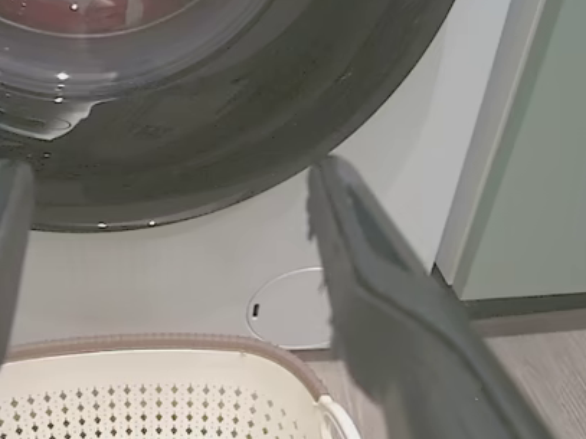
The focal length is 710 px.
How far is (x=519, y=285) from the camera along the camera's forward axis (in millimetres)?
721

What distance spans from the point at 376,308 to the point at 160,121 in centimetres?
42.2

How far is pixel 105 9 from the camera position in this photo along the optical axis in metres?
0.47

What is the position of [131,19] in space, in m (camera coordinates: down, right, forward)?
(-0.140, -0.113, 0.476)

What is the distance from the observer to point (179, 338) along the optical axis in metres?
0.56

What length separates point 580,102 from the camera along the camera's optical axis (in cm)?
57.7

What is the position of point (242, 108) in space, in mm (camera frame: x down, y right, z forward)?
(-75, -34, 481)

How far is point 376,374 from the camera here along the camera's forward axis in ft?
0.28

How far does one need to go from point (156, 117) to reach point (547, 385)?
0.50m

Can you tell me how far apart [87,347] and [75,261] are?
0.252 feet

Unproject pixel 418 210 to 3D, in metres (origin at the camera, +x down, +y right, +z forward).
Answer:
(-0.009, 0.102, 0.618)

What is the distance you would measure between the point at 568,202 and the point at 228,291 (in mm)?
304

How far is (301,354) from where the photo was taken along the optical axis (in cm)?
74.7

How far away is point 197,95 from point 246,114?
0.04 meters

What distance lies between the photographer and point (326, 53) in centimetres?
46.0

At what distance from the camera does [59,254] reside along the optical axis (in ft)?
1.90

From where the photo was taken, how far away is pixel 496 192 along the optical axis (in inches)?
24.86
